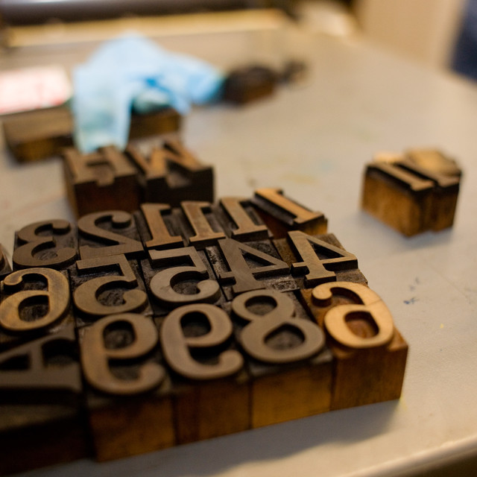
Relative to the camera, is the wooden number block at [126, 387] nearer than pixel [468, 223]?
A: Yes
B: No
A
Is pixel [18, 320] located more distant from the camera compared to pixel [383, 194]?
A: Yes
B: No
B
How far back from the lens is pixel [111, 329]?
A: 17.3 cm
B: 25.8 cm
B
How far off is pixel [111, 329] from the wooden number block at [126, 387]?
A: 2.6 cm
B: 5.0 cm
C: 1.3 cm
A
